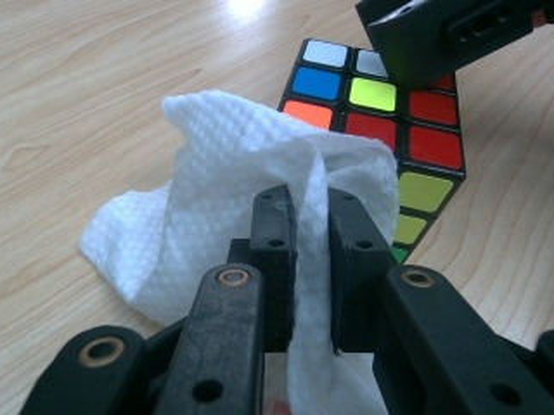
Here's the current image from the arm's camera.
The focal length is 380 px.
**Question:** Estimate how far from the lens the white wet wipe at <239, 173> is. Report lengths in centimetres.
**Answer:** The distance from the camera to the white wet wipe at <239, 173> is 9.9 centimetres.

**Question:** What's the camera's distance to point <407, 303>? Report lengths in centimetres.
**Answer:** Relative to the camera, point <407, 303> sits at a depth of 6.2 centimetres.

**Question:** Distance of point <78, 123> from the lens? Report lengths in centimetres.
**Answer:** The depth of point <78, 123> is 18.2 centimetres.

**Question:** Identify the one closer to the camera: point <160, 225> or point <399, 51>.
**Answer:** Of the two, point <160, 225> and point <399, 51>, the one nearest the camera is point <399, 51>.

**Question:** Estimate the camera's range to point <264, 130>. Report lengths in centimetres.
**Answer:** Point <264, 130> sits 9.6 centimetres from the camera.

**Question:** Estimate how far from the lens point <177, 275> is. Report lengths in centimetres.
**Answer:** Looking through the camera, point <177, 275> is about 10.9 centimetres away.

